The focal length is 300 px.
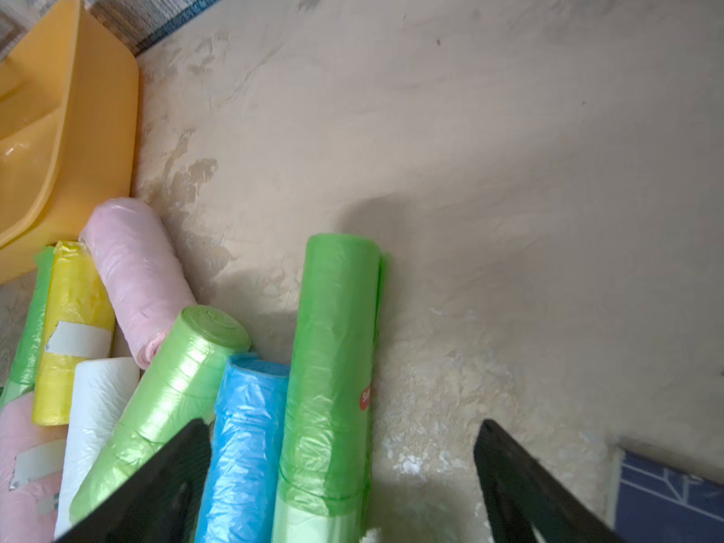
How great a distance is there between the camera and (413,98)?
207mm

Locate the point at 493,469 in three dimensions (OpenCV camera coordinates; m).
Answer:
(0.037, 0.052, 0.090)

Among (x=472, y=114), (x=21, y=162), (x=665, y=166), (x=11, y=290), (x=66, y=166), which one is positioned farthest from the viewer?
(x=21, y=162)

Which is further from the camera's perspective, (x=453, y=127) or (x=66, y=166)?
(x=66, y=166)

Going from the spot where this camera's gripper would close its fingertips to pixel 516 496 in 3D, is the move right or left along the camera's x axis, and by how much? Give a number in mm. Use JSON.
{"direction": "right", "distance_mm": 44}

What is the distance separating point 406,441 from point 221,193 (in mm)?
225

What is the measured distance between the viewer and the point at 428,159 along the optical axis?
195 millimetres

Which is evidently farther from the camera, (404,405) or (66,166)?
(66,166)

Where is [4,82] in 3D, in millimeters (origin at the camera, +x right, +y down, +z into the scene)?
(-455, -224, 354)

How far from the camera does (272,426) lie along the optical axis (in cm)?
16.5

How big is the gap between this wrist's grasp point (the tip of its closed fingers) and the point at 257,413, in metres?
0.088

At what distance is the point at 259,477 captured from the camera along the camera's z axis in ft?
0.528

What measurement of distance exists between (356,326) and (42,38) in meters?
0.485

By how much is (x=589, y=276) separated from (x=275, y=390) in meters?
0.170

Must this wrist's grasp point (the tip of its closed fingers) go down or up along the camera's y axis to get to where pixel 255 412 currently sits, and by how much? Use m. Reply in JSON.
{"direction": "down", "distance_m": 0.022}

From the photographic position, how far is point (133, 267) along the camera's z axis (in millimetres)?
219

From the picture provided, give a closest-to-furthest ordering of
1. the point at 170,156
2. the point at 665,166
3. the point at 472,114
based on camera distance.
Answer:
the point at 665,166 → the point at 472,114 → the point at 170,156

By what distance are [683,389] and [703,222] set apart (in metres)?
0.069

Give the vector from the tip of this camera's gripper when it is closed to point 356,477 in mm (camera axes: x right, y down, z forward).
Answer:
(3, 44, 55)

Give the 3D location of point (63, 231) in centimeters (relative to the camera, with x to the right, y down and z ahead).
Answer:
(-27.8, -3.4, 26.3)

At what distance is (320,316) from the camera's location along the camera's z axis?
6.11 inches

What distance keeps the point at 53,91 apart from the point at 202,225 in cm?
35.2

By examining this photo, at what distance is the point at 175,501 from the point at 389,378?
0.123 metres

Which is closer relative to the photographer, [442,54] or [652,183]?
[652,183]

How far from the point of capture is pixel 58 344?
23.7 cm

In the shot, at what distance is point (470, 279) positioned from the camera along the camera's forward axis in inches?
6.94

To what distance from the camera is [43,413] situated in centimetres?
22.7
